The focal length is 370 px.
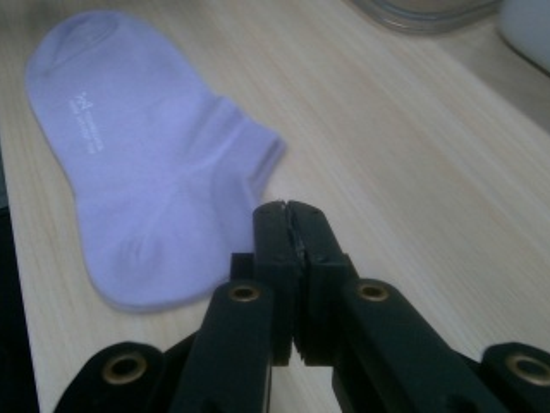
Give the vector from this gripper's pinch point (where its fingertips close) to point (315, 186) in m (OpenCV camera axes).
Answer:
(0.017, -0.015, 0.056)

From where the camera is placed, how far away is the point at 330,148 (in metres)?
0.180

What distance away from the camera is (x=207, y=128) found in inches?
7.25

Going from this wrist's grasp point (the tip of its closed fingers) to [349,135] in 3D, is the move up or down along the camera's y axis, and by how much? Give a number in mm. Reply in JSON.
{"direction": "up", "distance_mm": 41}

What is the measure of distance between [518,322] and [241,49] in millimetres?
188

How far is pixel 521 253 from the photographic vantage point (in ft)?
0.503

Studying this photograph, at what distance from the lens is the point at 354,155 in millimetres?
178

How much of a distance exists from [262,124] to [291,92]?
28 mm

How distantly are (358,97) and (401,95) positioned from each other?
2.2 centimetres

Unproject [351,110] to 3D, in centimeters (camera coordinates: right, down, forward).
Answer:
(3.8, -4.8, 19.2)

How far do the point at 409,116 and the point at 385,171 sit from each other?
0.038m

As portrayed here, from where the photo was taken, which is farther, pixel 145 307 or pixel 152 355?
pixel 145 307

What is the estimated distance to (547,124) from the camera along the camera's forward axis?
7.40 inches

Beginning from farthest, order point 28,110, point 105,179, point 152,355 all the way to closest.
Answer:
1. point 28,110
2. point 105,179
3. point 152,355

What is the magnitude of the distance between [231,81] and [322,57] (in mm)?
54

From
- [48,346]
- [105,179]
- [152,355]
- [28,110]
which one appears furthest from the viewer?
[28,110]

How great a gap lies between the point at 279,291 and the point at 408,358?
28 millimetres

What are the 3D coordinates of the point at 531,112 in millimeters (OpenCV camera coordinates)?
(127, -46, 192)

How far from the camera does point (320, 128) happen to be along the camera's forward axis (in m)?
0.186

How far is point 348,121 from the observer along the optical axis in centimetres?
18.9

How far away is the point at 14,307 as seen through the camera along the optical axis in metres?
0.245

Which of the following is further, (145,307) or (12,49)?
(12,49)

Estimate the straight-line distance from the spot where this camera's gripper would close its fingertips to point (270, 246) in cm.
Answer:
3.6

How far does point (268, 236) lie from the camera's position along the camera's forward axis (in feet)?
0.263

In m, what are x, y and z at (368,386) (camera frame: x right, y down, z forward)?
(0.014, 0.026, 0.055)

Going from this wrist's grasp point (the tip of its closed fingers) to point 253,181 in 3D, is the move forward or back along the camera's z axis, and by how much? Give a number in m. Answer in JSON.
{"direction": "forward", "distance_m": 0.056}
